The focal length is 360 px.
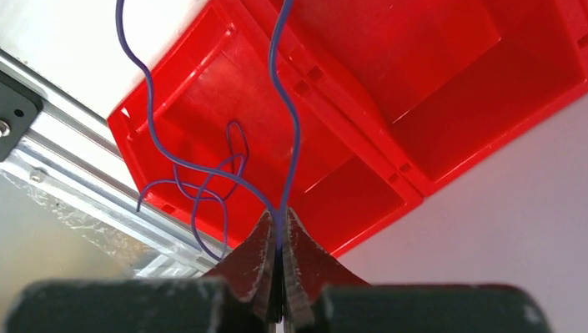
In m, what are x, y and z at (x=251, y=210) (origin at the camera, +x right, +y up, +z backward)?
(-0.033, -0.034, -0.273)

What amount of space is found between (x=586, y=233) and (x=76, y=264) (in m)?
0.400

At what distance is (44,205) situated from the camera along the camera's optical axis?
301 mm

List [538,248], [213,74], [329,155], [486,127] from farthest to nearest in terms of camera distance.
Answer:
1. [329,155]
2. [213,74]
3. [486,127]
4. [538,248]

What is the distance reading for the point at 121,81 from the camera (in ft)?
0.815

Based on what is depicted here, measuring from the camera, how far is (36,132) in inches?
10.37

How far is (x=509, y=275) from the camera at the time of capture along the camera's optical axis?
0.184 m

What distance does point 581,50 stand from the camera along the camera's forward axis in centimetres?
19.5

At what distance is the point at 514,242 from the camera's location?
192 mm

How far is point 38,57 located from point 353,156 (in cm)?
24.0

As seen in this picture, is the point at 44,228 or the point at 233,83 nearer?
the point at 233,83

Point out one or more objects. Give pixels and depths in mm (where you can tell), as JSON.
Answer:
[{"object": "thin purple cable", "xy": [273, 65]}, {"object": "aluminium rail", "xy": [77, 179], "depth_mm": 292}, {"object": "red bin", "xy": [427, 70], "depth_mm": 272}]

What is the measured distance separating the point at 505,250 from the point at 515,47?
0.144 metres

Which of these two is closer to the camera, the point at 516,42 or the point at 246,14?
the point at 246,14

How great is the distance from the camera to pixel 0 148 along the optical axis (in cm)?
26.0

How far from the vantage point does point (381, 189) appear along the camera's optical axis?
0.862 ft

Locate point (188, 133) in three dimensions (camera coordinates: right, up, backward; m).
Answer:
(-0.081, 0.025, -0.273)

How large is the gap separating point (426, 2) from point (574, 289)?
187mm
